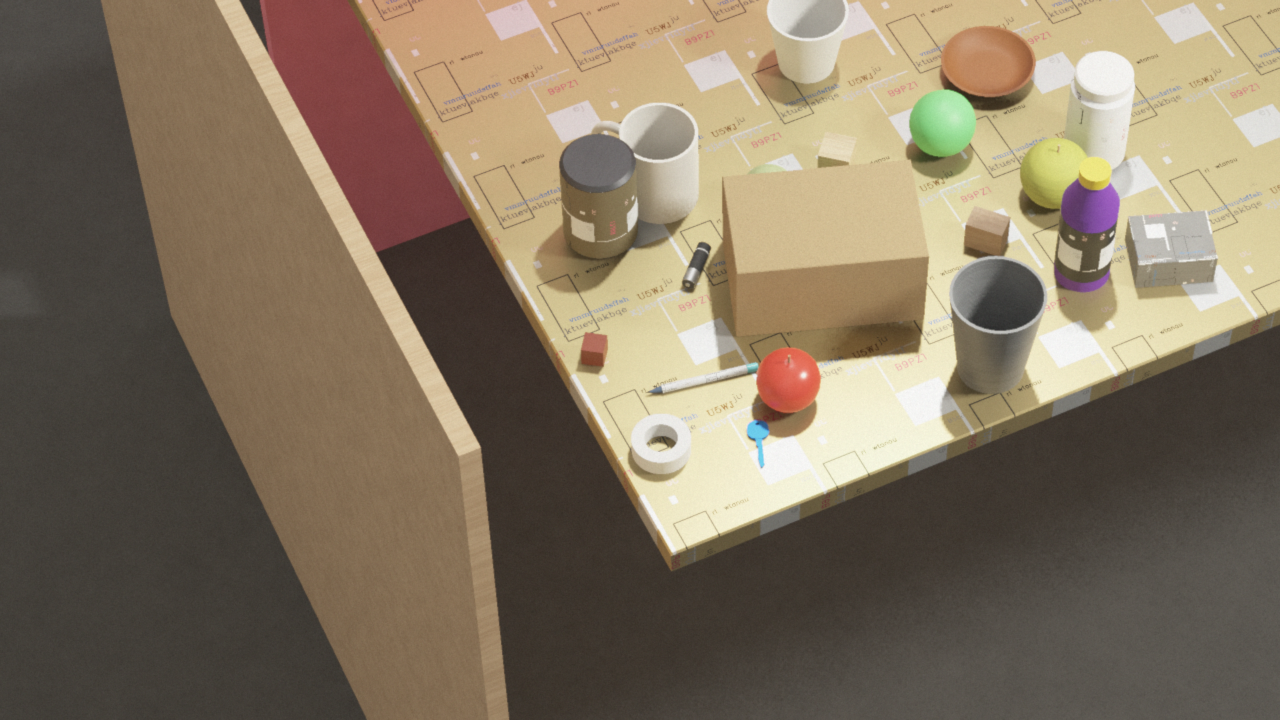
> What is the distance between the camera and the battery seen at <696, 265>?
3.20 m
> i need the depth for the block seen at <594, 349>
3.13 m
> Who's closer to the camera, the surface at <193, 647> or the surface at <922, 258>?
The surface at <922, 258>
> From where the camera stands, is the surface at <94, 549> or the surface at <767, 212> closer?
The surface at <767, 212>
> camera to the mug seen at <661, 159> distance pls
3.29 m
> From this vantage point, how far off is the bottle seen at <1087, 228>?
3.11 m
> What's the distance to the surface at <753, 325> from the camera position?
3.15 m
